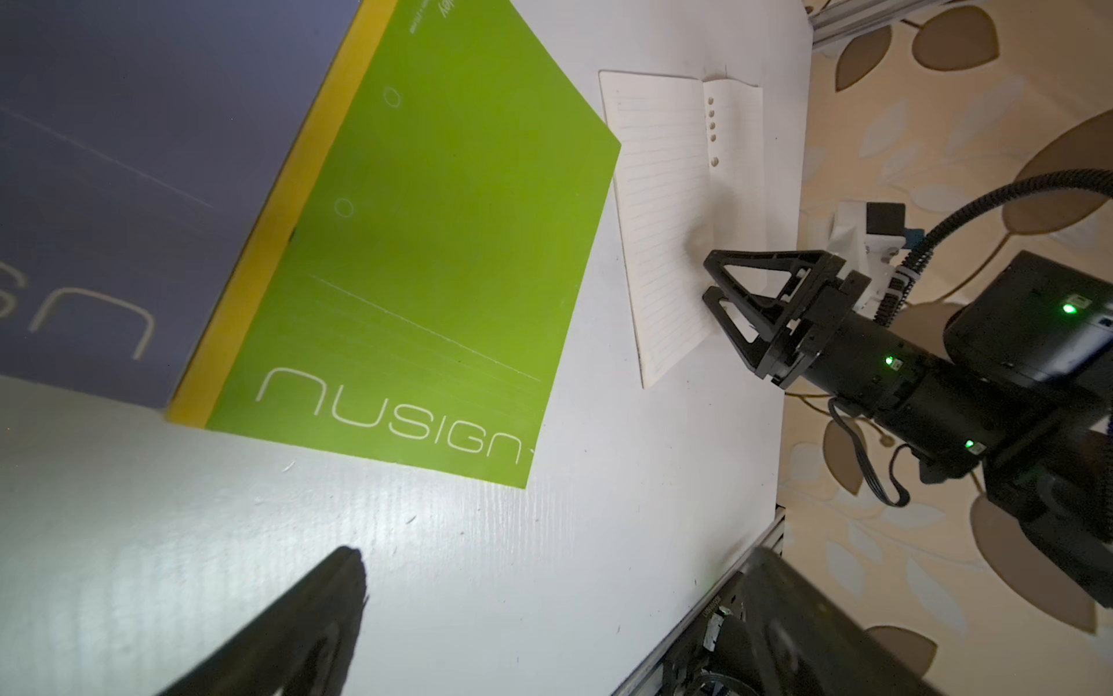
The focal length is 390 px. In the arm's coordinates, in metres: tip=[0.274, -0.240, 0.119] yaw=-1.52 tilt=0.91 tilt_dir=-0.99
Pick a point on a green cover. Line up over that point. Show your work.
Green cover: pixel (403, 344)
Going straight down, the gripper lands at: (376, 465)
Error right in the picture: about 0.012 m
Error up in the picture: about 0.047 m
Picture right, in the arm's axes = (cos(yaw), sin(yaw)) = (cos(-1.52), sin(-1.52)) = (0.051, -0.999)
Picture up, in the arm's axes = (-sin(yaw), cos(yaw)) = (0.999, 0.051)
Move = error right * picture right + error up * picture up = 0.012 * (0.051, -0.999) + 0.047 * (0.999, 0.051) = (0.048, -0.010) m
Target = tip + move = (0.274, -0.240) + (0.048, -0.010) = (0.322, -0.250) m
Distance to move = sqrt(0.048^2 + (-0.010)^2) = 0.049 m
Lined up before the move (within 0.02 m)? 0.049 >= 0.02, so no
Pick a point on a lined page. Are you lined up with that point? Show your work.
Lined page: pixel (655, 107)
Going straight down, the gripper lands at: (376, 465)
Error right in the picture: about 0.207 m
Error up in the picture: about 0.208 m
Picture right, in the arm's axes = (cos(yaw), sin(yaw)) = (cos(-1.52), sin(-1.52)) = (0.051, -0.999)
Picture up, in the arm's axes = (-sin(yaw), cos(yaw)) = (0.999, 0.051)
Move = error right * picture right + error up * picture up = 0.207 * (0.051, -0.999) + 0.208 * (0.999, 0.051) = (0.218, -0.196) m
Target = tip + move = (0.274, -0.240) + (0.218, -0.196) = (0.492, -0.436) m
Distance to move = sqrt(0.218^2 + (-0.196)^2) = 0.293 m
Lined up (within 0.02 m)? 0.293 >= 0.02, so no
